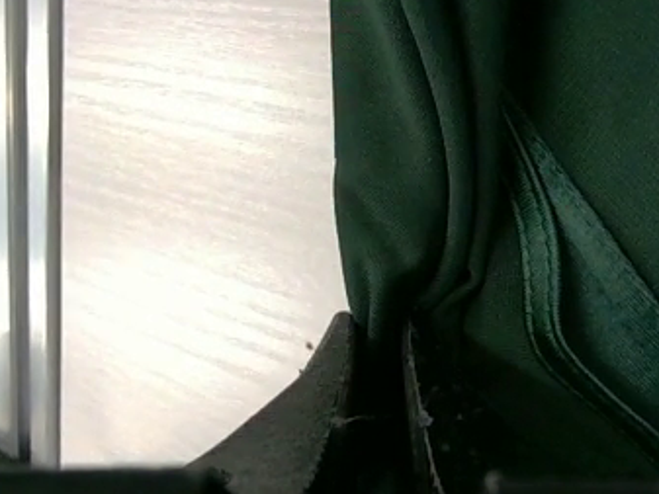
| depth reading for point (454, 270) | 135 mm. |
| depth to point (165, 125) | 189 mm. |
| viewer distance to point (73, 262) | 223 mm. |
| point (284, 188) depth from viewpoint | 170 mm. |
| distance from camera to point (495, 356) | 140 mm. |
| 3D dist point (165, 125) to point (495, 356) | 99 mm. |
